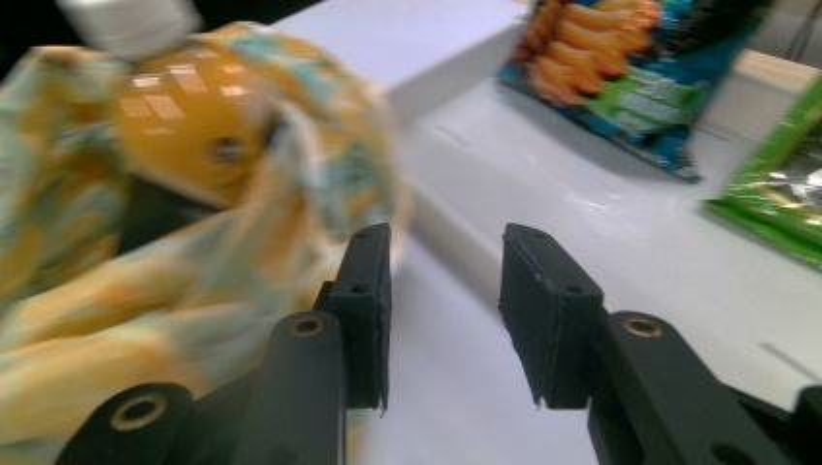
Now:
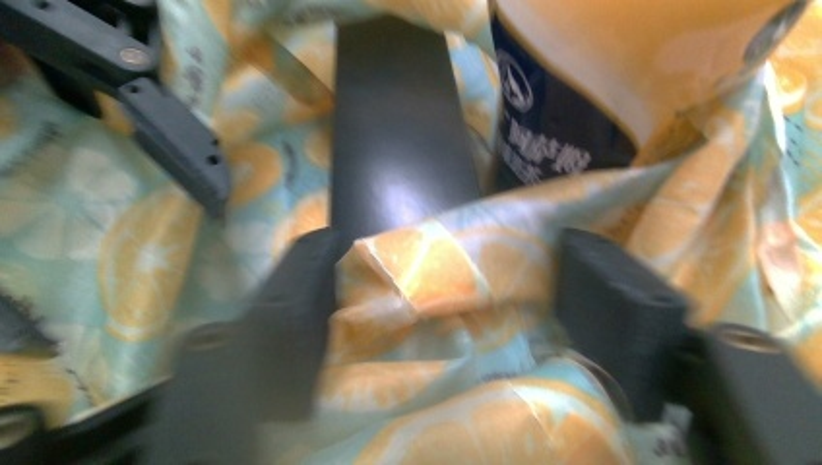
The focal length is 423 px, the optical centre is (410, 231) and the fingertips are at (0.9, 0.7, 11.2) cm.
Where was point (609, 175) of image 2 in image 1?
[214, 216]
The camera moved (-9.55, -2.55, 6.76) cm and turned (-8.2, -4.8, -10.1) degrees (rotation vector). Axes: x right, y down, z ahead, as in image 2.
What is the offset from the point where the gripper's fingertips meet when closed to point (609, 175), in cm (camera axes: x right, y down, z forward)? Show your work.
Match in image 1: (214, 216)
Lens distortion: small
Corrected for the turn = (214, 216) rotated by (8.2, 4.8, 10.1) degrees = (263, 126)
Parallax in x = 263 - 609 = -346 px
Pixels from centre = 263 - 410 = -147 px
Depth = (focal length * move right - pixels from centre * move ahead) / parallax = (423 * (-9.55) - (-147) * 6.76) / (-346) = (-4039.65 - (-993.72)) / (-346) = -3045.93 / (-346) = 8.8 cm
Right of the camera = (x - centre x) * depth / focal length = (609 - 410) * 8.8 / 423 = 4.1 cm
Down from the camera = (y - centre y) * depth / focal length = (175 - 231) * 8.8 / 423 = -1.2 cm
From the fingertips = (right, down, depth) - fingertips = (4.1, -1.2, 8.8) - (0.9, 0.7, 11.2) = (3.2, -1.9, -2.4) cm
Would closing now pinch that exact spot? no
